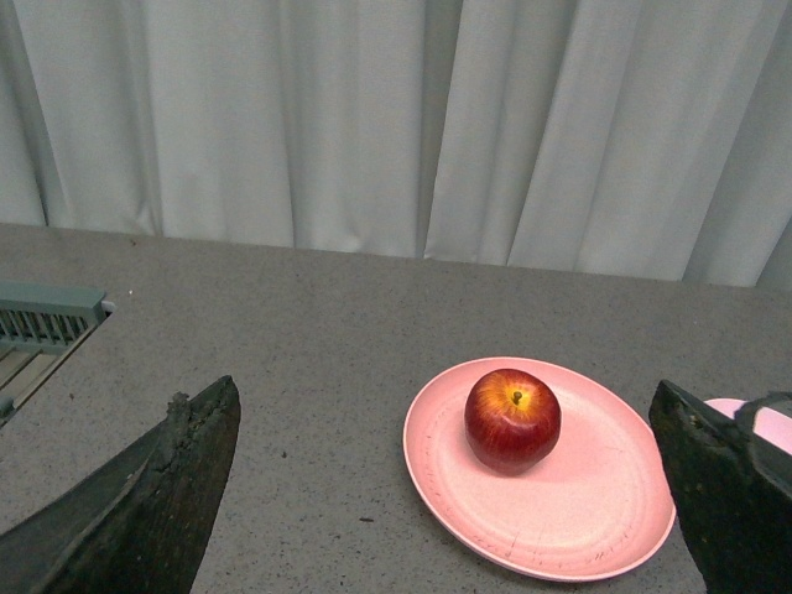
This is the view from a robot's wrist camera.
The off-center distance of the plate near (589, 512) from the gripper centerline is 5.8 in right.
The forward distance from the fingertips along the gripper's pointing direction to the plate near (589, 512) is 7.1 in.
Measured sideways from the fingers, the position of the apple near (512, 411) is 3.3 in right.
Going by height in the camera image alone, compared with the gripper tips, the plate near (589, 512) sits lower.
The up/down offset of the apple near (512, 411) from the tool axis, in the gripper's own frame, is 8.0 in down.
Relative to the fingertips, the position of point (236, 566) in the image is lower.
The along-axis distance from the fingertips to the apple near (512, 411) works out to 8.7 in.
